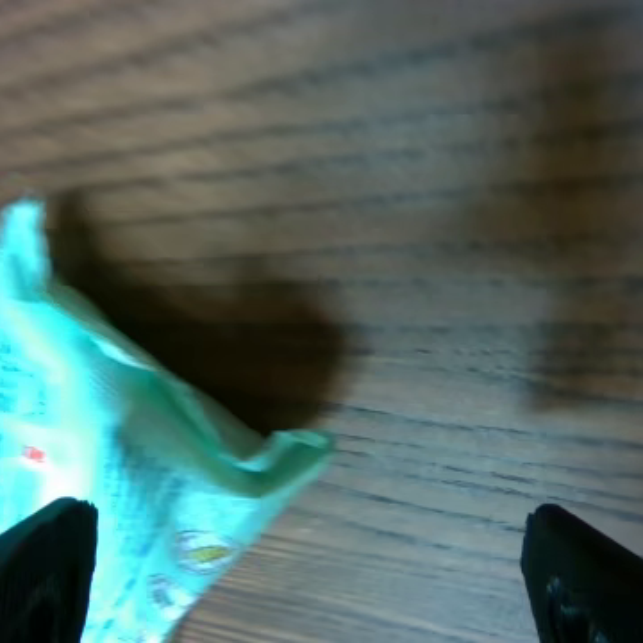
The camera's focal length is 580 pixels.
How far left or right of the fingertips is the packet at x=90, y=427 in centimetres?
About 4.2 cm to the left.

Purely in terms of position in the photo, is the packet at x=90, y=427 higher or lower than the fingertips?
In the photo, the packet at x=90, y=427 appears higher than the fingertips.

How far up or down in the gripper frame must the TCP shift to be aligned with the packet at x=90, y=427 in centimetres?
Offset is 0.8 cm up.

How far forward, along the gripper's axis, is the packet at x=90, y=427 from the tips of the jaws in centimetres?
1.8 cm ahead.

